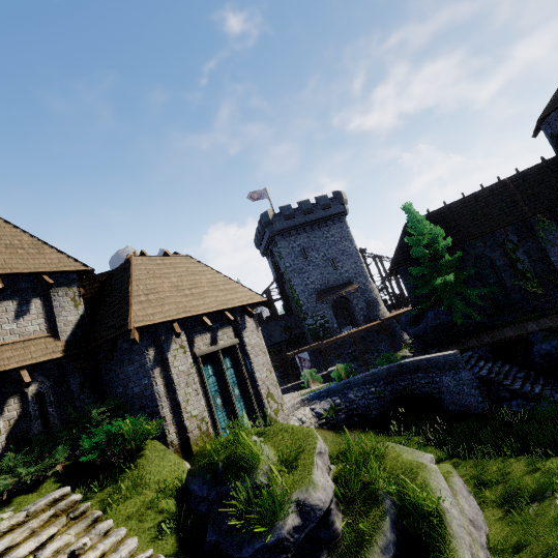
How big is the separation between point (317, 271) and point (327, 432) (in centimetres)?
2582

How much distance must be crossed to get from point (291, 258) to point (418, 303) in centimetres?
2013

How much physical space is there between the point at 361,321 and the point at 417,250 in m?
20.2

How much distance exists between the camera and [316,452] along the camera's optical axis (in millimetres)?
7651

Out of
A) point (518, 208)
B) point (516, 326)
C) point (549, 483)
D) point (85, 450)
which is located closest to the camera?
point (85, 450)

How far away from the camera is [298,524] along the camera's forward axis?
634cm

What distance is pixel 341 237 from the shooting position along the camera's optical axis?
42626 mm

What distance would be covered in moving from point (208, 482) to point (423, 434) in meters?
11.1

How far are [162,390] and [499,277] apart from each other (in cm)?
2266

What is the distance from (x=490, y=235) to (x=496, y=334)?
745 cm

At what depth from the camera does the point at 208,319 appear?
13.2 metres

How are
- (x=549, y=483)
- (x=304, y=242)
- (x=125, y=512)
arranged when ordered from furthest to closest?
(x=304, y=242) → (x=549, y=483) → (x=125, y=512)

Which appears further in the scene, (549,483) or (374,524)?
(549,483)

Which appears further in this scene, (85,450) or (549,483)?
(549,483)

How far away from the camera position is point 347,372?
20.0m

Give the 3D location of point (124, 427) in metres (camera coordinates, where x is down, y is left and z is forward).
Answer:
(3.97, 4.16, 9.03)

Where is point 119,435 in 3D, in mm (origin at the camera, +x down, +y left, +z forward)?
(4112, 4217, 8867)

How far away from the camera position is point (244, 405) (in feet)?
43.9

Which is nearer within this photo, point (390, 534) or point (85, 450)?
point (390, 534)

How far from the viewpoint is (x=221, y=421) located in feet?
40.0

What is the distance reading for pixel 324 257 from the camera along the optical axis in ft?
137

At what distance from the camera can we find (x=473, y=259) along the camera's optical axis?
926 inches

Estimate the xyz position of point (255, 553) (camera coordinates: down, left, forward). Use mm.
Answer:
(4847, 428, 6098)
